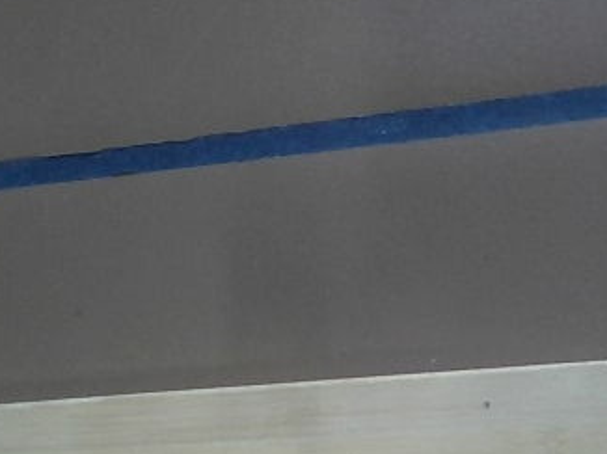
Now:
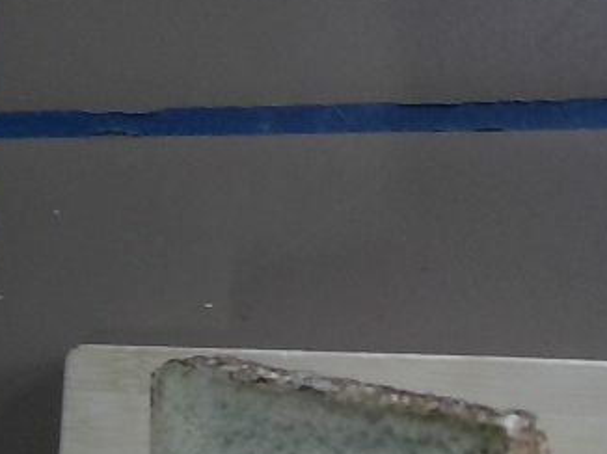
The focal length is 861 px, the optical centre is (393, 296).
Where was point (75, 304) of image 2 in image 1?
out of view
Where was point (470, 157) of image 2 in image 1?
[109, 201]
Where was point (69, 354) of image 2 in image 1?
out of view
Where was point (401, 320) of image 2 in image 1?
[59, 366]
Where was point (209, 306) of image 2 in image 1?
out of view
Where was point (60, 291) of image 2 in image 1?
out of view
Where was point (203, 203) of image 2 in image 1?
out of view
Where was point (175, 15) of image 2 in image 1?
out of view
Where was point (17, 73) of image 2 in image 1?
out of view
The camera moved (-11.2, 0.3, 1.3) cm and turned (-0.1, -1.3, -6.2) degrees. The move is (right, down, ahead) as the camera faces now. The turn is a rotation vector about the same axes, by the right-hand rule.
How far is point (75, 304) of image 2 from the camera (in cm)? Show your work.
Same point in image 1: out of view, so can't triangulate
Estimated depth ~ 30.6 cm
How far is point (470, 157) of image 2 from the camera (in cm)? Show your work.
Same point in image 1: (109, 201)
Lens distortion: small
With the camera's turn undone = (109, 201) rotated by (0.1, 1.3, 6.2) degrees = (142, 171)
Disparity in x = 142 - 470 = -328 px
Pixels from centre = 142 - 393 = -251 px
Depth = (focal length * move right - pixels from centre * move ahead) / disparity = (861 * (-11.2) - (-251) * 1.3) / (-328) = (-9643.2 - (-326.3)) / (-328) = -9316.9 / (-328) = 28.4 cm
